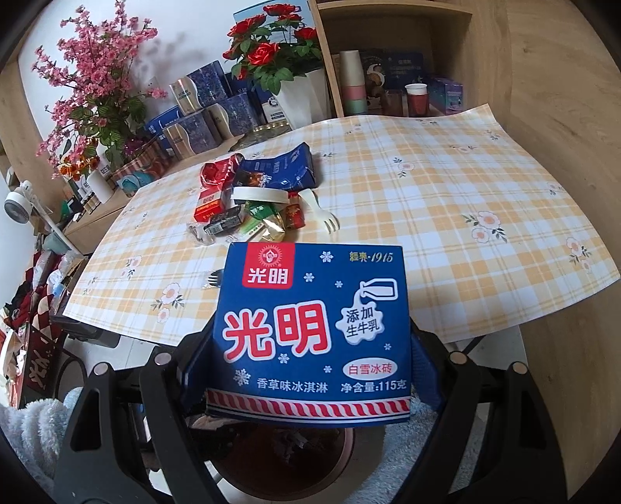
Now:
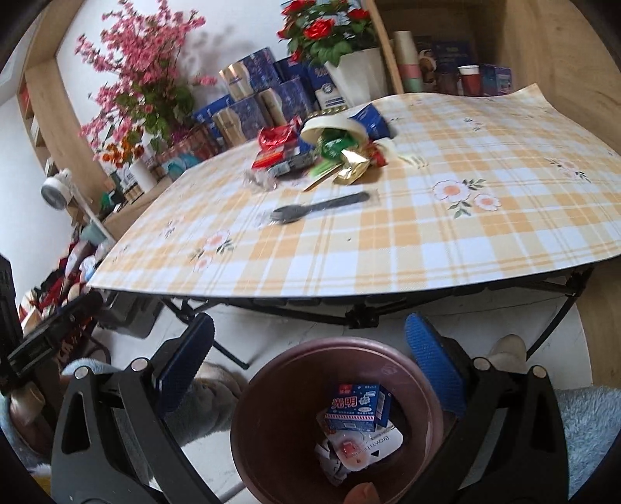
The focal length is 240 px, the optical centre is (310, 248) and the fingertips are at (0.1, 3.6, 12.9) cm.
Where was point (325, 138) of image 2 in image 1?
[250, 204]
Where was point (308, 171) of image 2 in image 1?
[239, 228]
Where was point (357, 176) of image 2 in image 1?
[276, 241]
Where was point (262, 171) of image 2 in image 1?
[202, 228]
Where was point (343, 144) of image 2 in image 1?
[265, 212]
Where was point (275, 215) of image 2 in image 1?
[212, 279]
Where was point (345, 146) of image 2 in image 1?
[266, 214]
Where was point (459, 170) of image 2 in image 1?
[364, 237]
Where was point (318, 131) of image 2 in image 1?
[244, 200]
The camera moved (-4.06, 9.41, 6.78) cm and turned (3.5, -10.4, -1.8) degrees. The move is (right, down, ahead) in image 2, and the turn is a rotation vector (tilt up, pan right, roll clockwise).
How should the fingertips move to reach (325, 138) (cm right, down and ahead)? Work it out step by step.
Same point in image 1: (250, 204)
Lens distortion: too large to triangulate
Estimated depth ≈ 28.3 cm
Right of the camera ≈ 1.9 cm
Down from the camera ≈ -14.0 cm
Offset = (right, down, depth) - fingertips = (1.9, -14.0, 28.3) - (0.1, 3.6, 12.9) = (1.8, -17.6, 15.4) cm
Between the fingers? no
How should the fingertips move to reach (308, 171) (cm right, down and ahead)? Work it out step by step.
Same point in image 1: (239, 228)
Lens distortion: small
Without the rotation = (239, 228) rotated by (-3.5, 10.4, 1.8) degrees = (285, 242)
Parallax in y = 242 - 171 = 71 px
Pixels from centre = 242 - 248 = -6 px
Depth = (focal length × move down - pixels from centre × move ahead) / parallax = (240 × 9.41 - (-6) × 6.78) / 71 = (2258.4 - (-40.68)) / 71 = 2299.08 / 71 = 32.4 cm
Right of the camera ≈ -0.3 cm
Down from the camera ≈ -10.8 cm
Offset = (right, down, depth) - fingertips = (-0.3, -10.8, 32.4) - (0.1, 3.6, 12.9) = (-0.4, -14.4, 19.5) cm
Between the fingers? no
